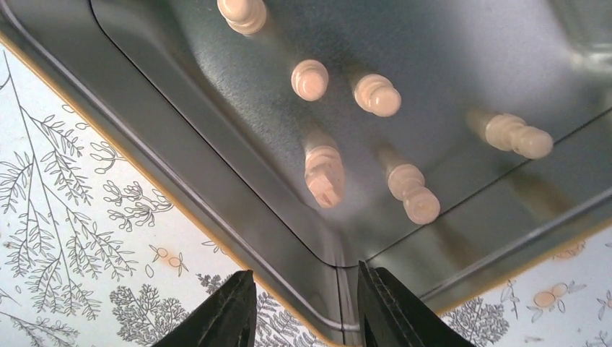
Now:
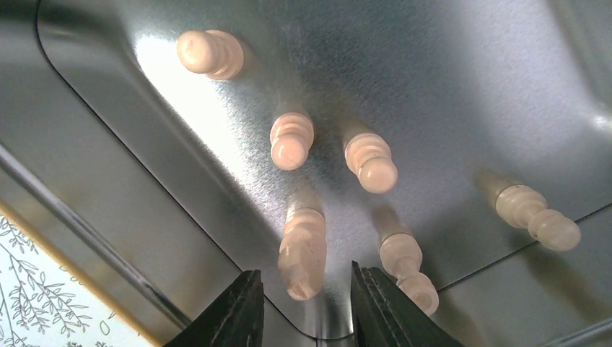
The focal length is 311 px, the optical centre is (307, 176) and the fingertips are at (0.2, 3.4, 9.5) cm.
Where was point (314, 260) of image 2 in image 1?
[335, 178]
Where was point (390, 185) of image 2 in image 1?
[395, 108]
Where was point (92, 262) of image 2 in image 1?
[168, 183]
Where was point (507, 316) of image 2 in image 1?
[495, 223]
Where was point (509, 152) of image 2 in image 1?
[493, 86]
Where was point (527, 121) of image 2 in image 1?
[507, 56]
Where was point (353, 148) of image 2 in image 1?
[361, 87]
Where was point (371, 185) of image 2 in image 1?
[379, 109]
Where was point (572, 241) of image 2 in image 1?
[546, 148]
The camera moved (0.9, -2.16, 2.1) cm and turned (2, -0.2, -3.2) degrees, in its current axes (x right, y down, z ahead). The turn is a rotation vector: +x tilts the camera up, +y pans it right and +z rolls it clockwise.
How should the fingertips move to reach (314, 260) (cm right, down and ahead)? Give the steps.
Same point in image 1: (335, 178)
Lens distortion: small
Without the rotation = (335, 178) rotated by (-2, 0.2, 3.2) degrees = (336, 190)
Shift in y = 190 − 260 = -70 px
Pixels from centre = 190 − 176 = 14 px
Depth = (focal length × move down − pixels from centre × move ahead) / shift = (311 × (-2.16) − 14 × 2.1) / (-70) = (-671.76 − 29.4) / (-70) = -701.16 / (-70) = 10.0 cm
Right of the camera = (x − centre x) × depth / focal length = (314 − 307) × 10.0 / 311 = 0.2 cm
Down from the camera = (y − centre y) × depth / focal length = (260 − 176) × 10.0 / 311 = 2.7 cm
Offset = (right, down, depth) − fingertips = (0.2, 2.7, 10.0) − (0.2, 3.4, 9.5) = (0.0, -0.7, 0.5) cm
Between the fingers? maybe
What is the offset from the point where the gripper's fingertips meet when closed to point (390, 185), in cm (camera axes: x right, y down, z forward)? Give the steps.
Same point in image 1: (395, 108)
Lens distortion: small
Without the rotation = (395, 108) rotated by (-2, 0.2, 3.2) degrees = (399, 124)
Shift in y = 124 − 185 = -61 px
Pixels from centre = 124 − 176 = -52 px
Depth = (focal length × move down − pixels from centre × move ahead) / shift = (311 × (-2.16) − (-52) × 2.1) / (-61) = (-671.76 − (-109.2)) / (-61) = -562.56 / (-61) = 9.2 cm
Right of the camera = (x − centre x) × depth / focal length = (390 − 307) × 9.2 / 311 = 2.5 cm
Down from the camera = (y − centre y) × depth / focal length = (185 − 176) × 9.2 / 311 = 0.3 cm
Offset = (right, down, depth) − fingertips = (2.5, 0.3, 9.2) − (0.2, 3.4, 9.5) = (2.3, -3.1, -0.3) cm
Between the fingers? no
